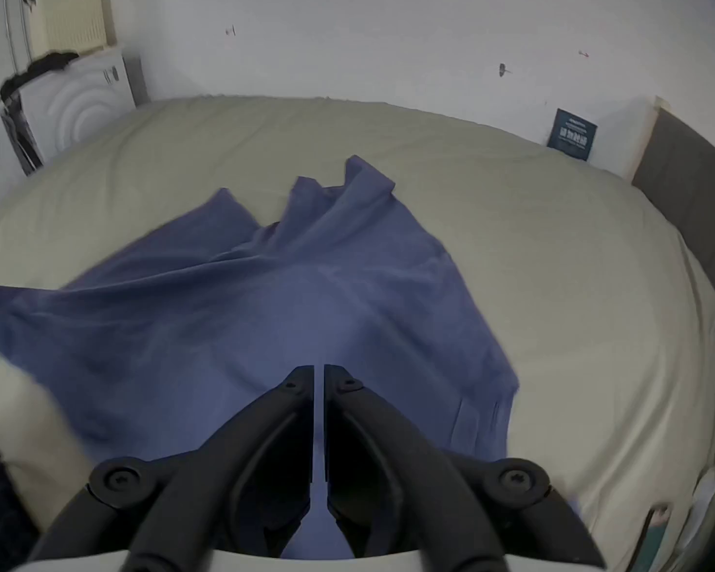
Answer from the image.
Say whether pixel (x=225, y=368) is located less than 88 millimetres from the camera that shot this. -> no
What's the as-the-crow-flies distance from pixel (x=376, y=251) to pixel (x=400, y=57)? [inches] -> Around 30.4 inches.
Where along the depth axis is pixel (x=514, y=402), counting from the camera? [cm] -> Estimated at 21.6 centimetres.
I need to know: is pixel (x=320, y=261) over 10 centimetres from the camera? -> yes
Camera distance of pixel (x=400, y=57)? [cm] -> I'd estimate 66.6 centimetres.
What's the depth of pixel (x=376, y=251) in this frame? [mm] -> Somewhere near 302 millimetres.
